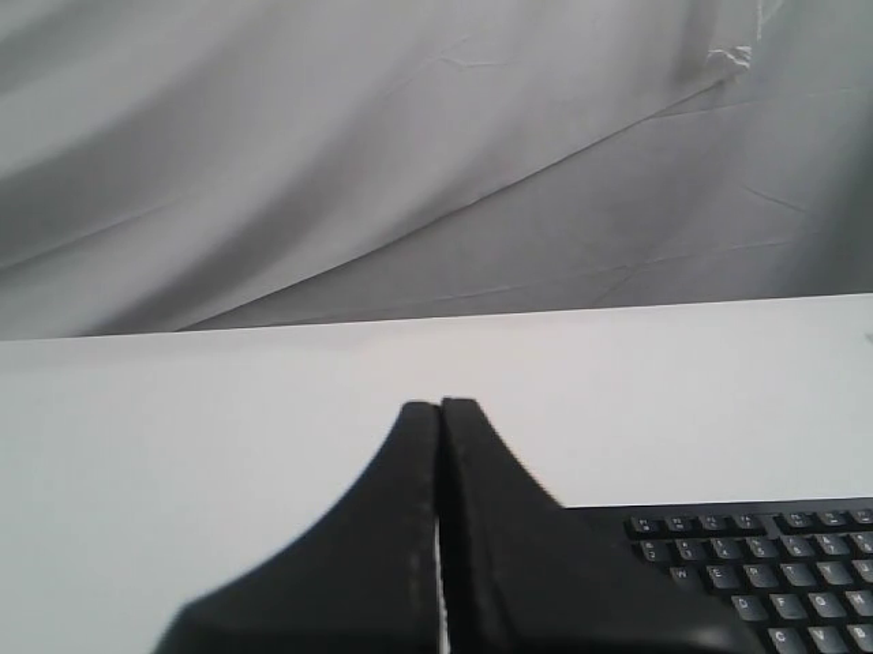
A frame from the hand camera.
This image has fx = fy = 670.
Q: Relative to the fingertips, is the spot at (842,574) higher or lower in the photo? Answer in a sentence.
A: The spot at (842,574) is lower in the photo.
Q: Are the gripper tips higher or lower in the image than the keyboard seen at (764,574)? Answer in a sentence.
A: The gripper tips are higher in the image.
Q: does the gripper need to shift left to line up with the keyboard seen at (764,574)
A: No
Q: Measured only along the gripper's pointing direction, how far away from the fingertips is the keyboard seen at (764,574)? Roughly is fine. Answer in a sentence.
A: The gripper's remaining advance to be level with the keyboard seen at (764,574) is 3 inches.
